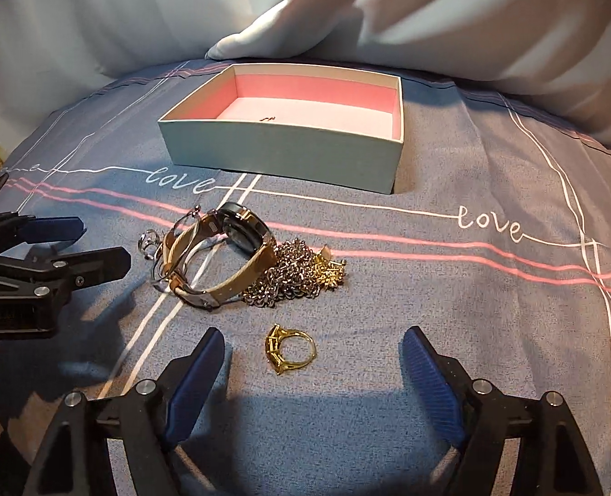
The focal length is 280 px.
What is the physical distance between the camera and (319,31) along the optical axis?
0.325 m

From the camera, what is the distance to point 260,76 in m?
0.291

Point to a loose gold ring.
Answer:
[290, 349]

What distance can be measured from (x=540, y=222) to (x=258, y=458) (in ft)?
0.859

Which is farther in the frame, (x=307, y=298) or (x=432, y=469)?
(x=307, y=298)

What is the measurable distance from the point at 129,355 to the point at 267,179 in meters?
0.164

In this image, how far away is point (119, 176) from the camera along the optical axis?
223 mm

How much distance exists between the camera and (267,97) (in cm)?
31.3

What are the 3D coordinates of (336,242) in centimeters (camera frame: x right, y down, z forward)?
(2.0, -0.3, 17.6)

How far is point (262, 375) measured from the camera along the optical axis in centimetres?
12.4

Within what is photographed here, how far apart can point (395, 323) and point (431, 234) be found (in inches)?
2.85

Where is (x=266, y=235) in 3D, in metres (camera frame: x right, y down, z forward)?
(-0.021, -0.007, 0.148)

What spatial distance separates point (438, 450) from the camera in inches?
3.59

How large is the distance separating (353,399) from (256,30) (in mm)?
431

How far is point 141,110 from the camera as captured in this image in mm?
341

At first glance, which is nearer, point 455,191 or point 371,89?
point 455,191

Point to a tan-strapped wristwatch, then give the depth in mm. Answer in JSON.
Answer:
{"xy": [226, 252], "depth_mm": 176}

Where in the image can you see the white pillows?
(472, 20)

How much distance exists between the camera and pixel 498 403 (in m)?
0.059

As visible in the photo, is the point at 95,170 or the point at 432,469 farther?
the point at 95,170
